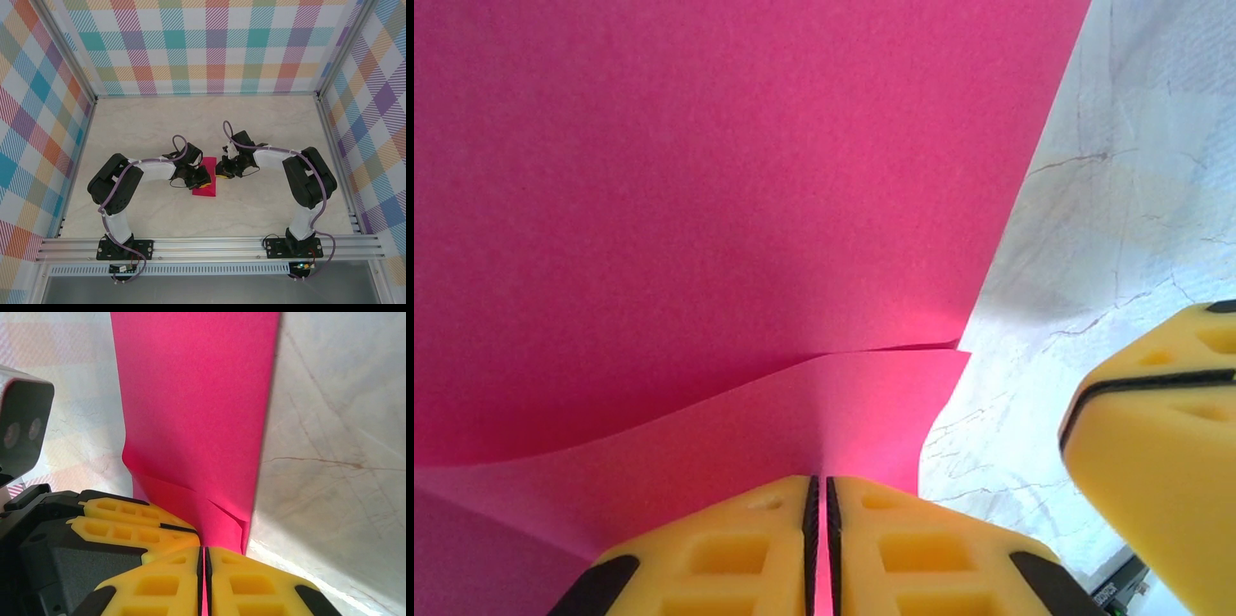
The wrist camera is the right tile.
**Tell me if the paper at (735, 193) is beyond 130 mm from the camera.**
no

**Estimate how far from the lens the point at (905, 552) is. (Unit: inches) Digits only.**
2.8

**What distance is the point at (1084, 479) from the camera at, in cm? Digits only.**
7.7

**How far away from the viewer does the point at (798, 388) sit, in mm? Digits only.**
78

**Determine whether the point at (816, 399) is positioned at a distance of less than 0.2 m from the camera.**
yes

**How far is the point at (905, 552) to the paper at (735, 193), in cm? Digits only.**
5.4

